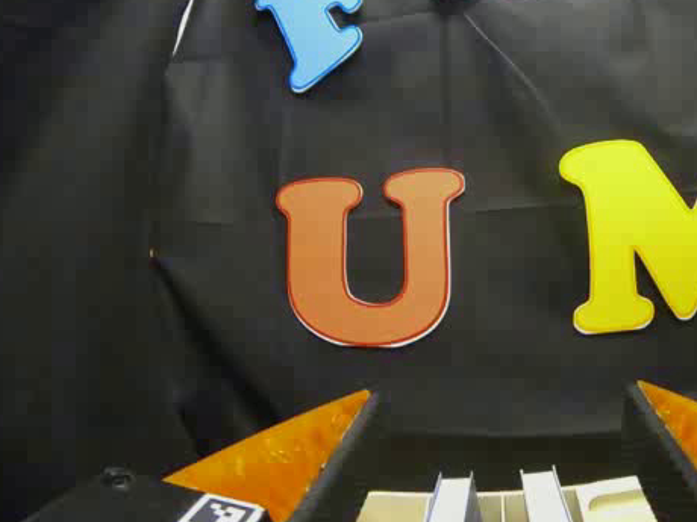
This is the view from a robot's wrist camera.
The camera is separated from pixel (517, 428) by 601 millimeters.
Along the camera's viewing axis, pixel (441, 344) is 635 millimeters out.
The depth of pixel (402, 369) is 660 millimeters.
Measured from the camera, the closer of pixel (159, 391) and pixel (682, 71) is pixel (682, 71).
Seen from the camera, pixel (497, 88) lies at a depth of 598 millimeters.
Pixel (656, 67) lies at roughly 492 millimeters from the camera.
